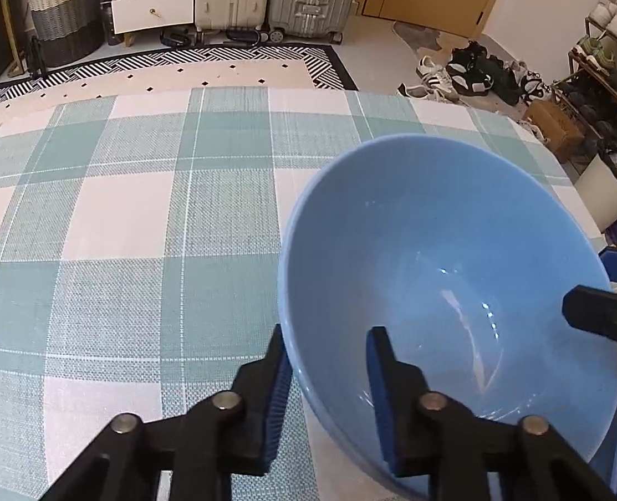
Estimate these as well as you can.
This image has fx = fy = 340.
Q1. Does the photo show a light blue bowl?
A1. Yes.

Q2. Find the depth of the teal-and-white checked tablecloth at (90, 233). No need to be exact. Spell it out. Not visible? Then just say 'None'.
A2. Eight inches.

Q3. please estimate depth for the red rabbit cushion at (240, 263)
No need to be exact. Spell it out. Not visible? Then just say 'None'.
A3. None

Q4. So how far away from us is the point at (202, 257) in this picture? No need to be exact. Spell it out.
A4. Eight inches.

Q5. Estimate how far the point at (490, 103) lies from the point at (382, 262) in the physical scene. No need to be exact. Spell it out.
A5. Sixty-six inches.

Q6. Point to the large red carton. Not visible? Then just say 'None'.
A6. None

